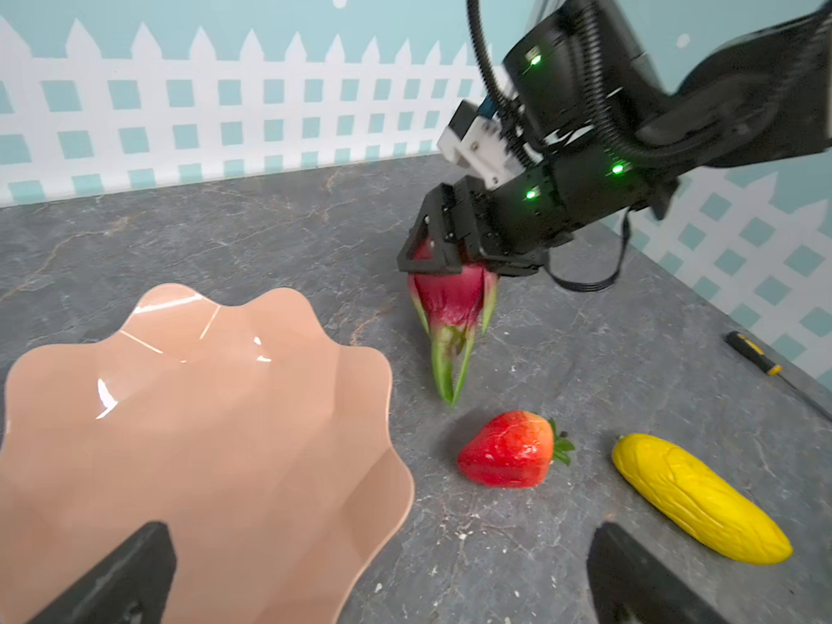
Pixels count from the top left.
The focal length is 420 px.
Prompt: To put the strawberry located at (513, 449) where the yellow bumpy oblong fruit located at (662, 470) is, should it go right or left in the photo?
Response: Right

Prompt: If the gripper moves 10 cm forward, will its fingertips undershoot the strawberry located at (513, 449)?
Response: Yes

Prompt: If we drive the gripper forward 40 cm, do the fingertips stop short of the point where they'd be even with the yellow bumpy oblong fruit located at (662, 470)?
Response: No

